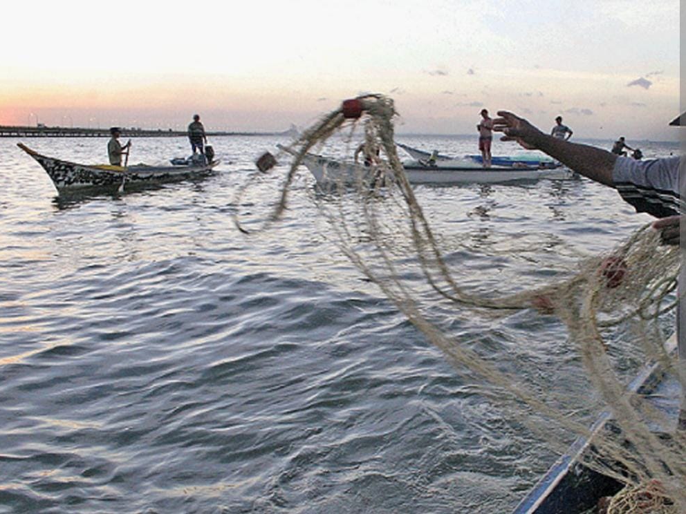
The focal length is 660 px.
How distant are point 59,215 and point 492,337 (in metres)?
12.0

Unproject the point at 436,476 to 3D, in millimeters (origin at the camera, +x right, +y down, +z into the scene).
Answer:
(580, 1360, 4111)

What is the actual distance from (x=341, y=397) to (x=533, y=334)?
227 centimetres

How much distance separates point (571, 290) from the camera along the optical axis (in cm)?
271

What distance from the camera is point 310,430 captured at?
4.73 metres

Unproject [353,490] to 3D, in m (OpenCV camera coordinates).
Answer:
(0.06, 1.41, 4.00)

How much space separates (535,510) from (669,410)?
1.13m

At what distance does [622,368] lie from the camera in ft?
17.7

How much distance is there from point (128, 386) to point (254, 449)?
149cm

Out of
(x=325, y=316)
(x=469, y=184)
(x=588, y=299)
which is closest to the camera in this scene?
(x=588, y=299)

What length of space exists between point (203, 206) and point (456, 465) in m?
13.9

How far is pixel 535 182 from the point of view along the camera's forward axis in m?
22.9

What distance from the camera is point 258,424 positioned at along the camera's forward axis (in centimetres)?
481

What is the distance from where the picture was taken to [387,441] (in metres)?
4.56

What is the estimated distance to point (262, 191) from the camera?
21.4 metres

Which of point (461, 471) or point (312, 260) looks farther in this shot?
point (312, 260)

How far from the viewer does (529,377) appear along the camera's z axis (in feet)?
17.8

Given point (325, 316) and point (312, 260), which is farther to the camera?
point (312, 260)

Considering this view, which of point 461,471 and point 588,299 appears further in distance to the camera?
point 461,471

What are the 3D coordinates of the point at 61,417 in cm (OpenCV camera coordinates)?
(-208, 119, 490)

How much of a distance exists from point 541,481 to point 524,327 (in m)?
3.94

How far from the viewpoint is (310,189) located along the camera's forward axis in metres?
3.55

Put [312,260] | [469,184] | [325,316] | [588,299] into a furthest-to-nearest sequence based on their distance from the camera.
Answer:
[469,184] > [312,260] > [325,316] > [588,299]
